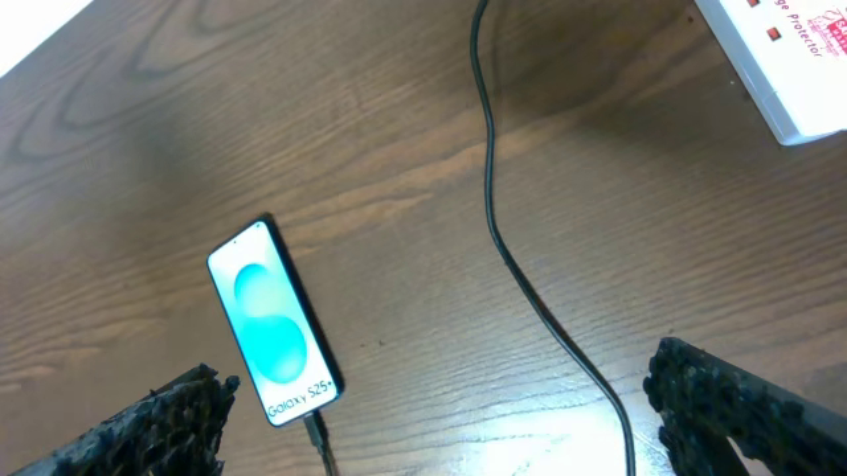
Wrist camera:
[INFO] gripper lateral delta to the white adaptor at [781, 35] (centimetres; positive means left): -19
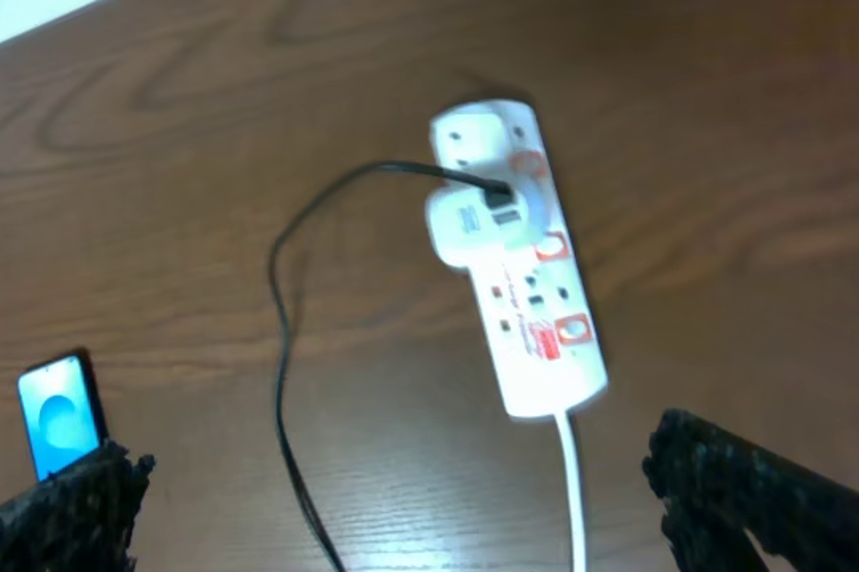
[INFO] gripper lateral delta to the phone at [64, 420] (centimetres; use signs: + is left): 26
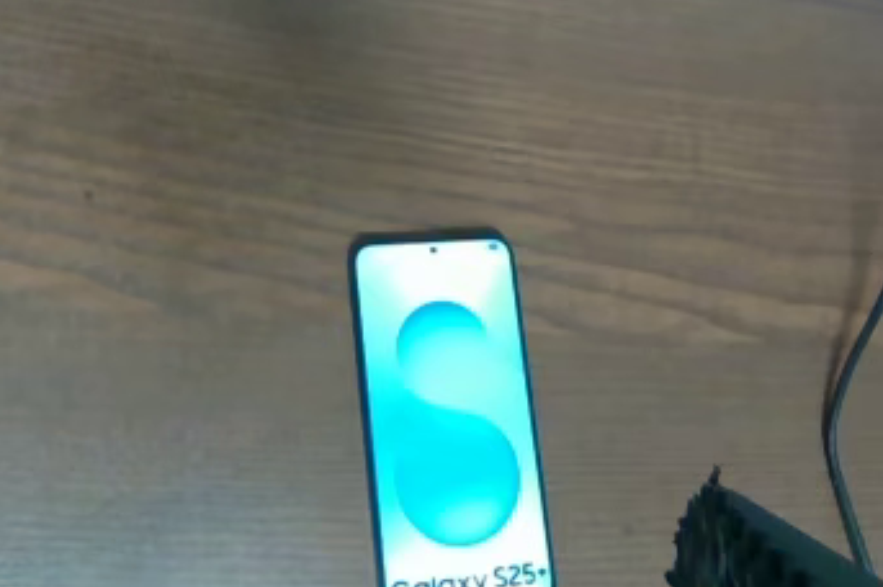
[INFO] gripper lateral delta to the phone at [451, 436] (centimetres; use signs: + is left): -5
